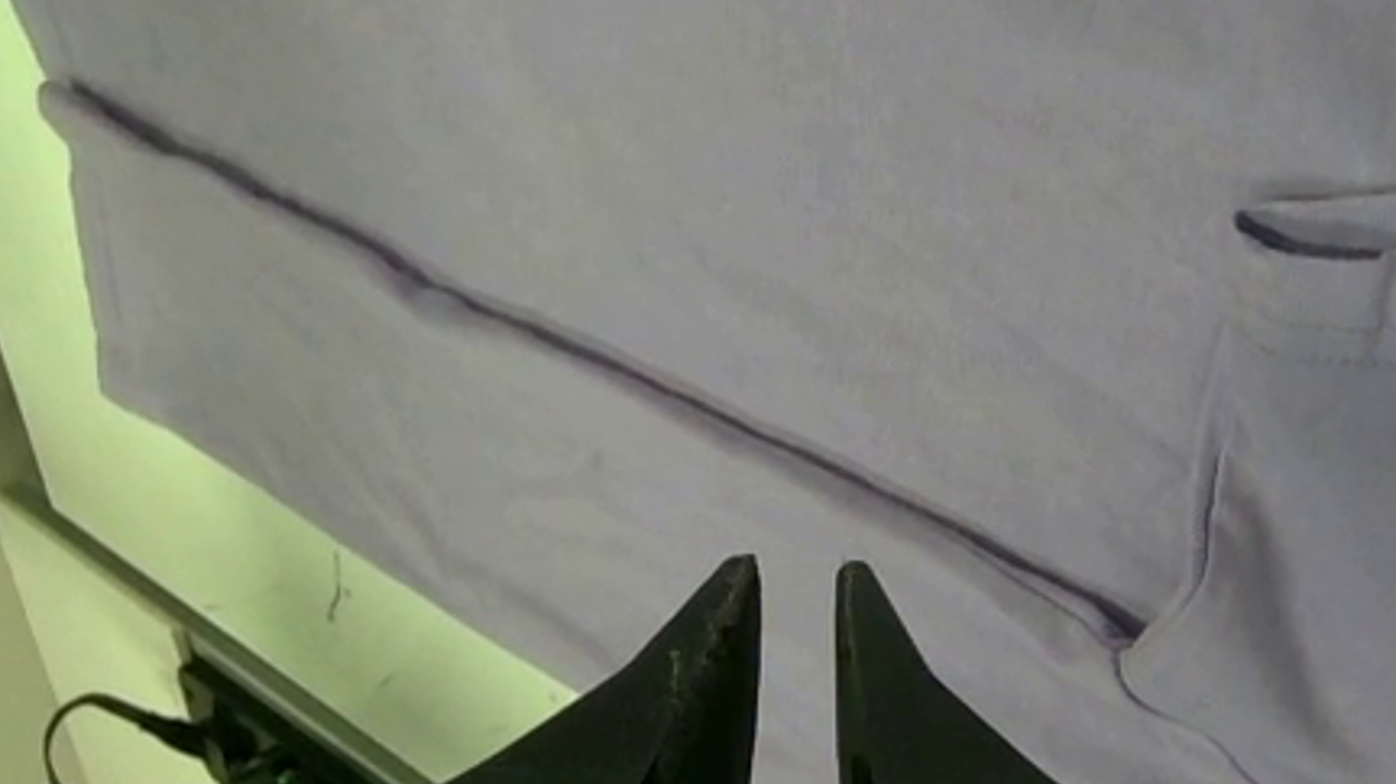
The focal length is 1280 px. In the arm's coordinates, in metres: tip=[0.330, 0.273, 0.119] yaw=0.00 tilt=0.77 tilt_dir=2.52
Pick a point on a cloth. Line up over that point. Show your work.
Cloth: at (821, 43)
Spot straight below the gripper: (1180, 329)
Offset right in the image ≈ -0.077 m
Offset up in the image ≈ 0.040 m
Image right, in the arm's axes = (cos(yaw), sin(yaw)) = (cos(0.00), sin(0.00)) = (1.000, 0.000)
Image up, in the arm's axes = (-sin(yaw), cos(yaw)) = (0.000, 1.000)
Move = offset right · image right + offset up · image up = -0.077 · (1.000, 0.000) + 0.040 · (0.000, 1.000) = (-0.077, 0.040) m
Goal = tip + move = (0.330, 0.273) + (-0.077, 0.040) = (0.253, 0.313) m
Length of the move = √((-0.077)² + 0.040²) = 0.087 m
Lined up already (within 0.02 m)? 0.087 ≥ 0.02, so no
